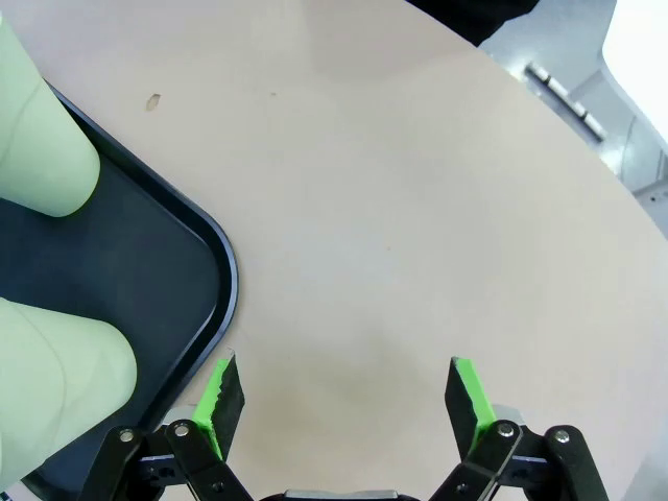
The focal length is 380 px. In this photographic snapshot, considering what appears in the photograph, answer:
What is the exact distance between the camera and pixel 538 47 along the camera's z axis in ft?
4.41

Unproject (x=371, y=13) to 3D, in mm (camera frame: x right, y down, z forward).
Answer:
(33, -230, 299)

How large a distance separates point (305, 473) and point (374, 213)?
0.618ft

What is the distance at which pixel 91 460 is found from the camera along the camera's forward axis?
20.9cm

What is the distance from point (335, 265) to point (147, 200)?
0.14 meters

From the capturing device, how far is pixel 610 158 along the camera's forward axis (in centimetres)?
130.6

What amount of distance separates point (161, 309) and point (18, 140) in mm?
144

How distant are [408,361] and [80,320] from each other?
215mm

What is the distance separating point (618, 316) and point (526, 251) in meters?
0.13

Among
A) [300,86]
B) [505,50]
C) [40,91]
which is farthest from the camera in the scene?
[505,50]

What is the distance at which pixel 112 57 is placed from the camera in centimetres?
26.1

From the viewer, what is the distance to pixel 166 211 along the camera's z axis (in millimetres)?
247

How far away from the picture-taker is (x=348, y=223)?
0.26 m

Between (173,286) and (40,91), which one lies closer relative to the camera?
(40,91)

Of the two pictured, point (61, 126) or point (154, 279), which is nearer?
point (61, 126)

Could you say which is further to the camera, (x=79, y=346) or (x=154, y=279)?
(x=154, y=279)

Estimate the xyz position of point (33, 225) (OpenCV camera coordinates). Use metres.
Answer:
(-0.237, -0.027, 0.230)

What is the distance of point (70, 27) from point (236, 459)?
1.388 ft

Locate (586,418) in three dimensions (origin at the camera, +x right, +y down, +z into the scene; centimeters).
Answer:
(22.2, 14.0, 26.4)

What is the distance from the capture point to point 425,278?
26.3 cm

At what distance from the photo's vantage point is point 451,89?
294mm

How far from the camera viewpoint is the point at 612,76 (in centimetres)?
35.1

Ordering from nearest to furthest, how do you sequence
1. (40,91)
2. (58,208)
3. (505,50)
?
1. (40,91)
2. (58,208)
3. (505,50)
